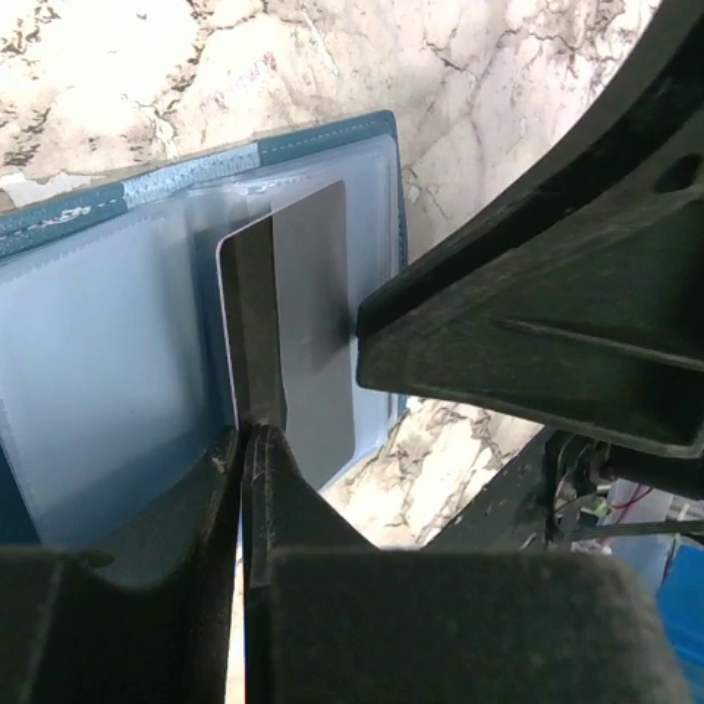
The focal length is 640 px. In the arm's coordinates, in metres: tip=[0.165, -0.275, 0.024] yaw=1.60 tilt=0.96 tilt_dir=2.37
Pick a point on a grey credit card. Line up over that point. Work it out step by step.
Grey credit card: at (282, 257)
Where the gripper would land: (197, 420)
Gap right in the image ≈ 0.015 m
Gap up in the image ≈ 0.041 m
Image right, in the arm's axes = (cos(yaw), sin(yaw)) = (cos(1.60), sin(1.60)) = (-0.029, 1.000)
Image up, in the arm's axes = (-sin(yaw), cos(yaw)) = (-1.000, -0.029)
Move = gap right * image right + gap up * image up = 0.015 * (-0.029, 1.000) + 0.041 * (-1.000, -0.029) = (-0.041, 0.014) m
Goal = tip + move = (0.165, -0.275) + (-0.041, 0.014) = (0.124, -0.261) m
Distance to move = sqrt((-0.041)^2 + 0.014^2) = 0.043 m
Lined up before moving (within 0.02 m)? 0.043 >= 0.02, so no
